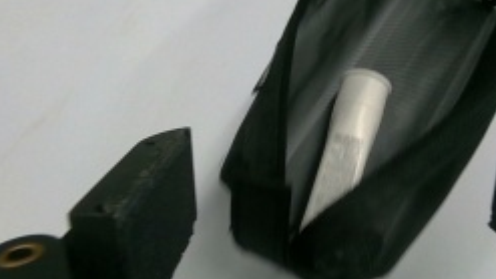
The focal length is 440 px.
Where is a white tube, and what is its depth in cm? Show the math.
Position in the image: (346, 143)
Edge pixels: (325, 144), (366, 156)
Apparent span = √((366 - 325)² + (156 - 144)²) = 43 px
Actual span ≈ 2.2 cm
Distance = focal length × actual span / apparent span = 440 × 2.2 / 43 = 22.5 cm
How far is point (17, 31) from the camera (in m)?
0.273
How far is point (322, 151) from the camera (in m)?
0.225
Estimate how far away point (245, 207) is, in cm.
14.7
